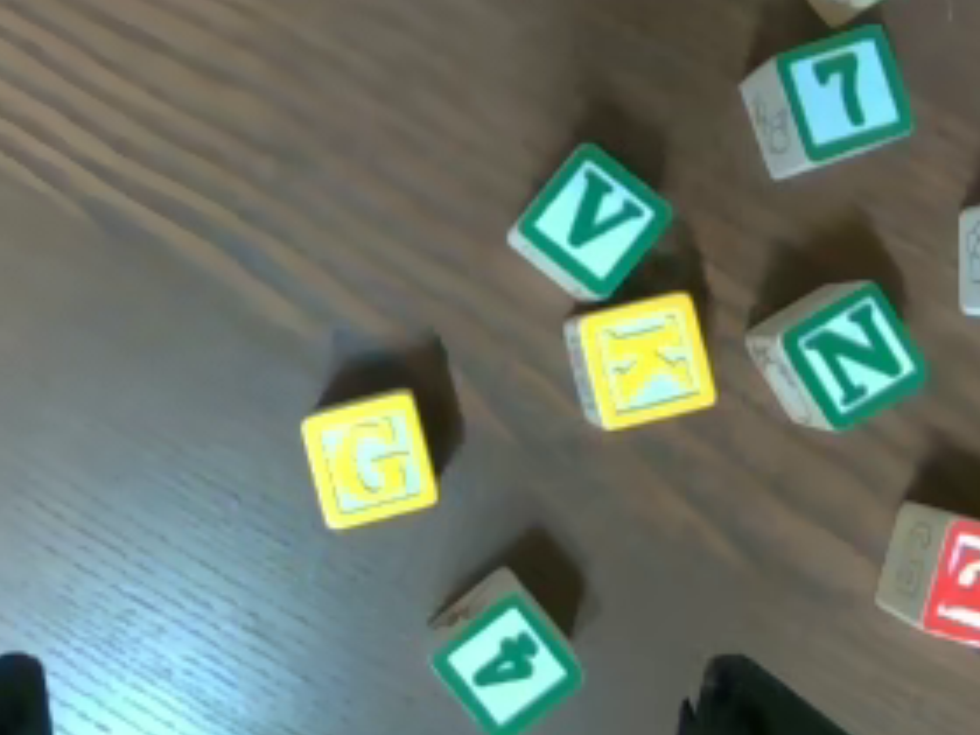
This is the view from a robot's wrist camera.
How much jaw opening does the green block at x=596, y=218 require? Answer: 30 millimetres
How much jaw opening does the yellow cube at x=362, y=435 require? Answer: 30 millimetres
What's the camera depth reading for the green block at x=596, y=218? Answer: 294 millimetres
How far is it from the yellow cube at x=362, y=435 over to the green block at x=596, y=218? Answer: 82 millimetres
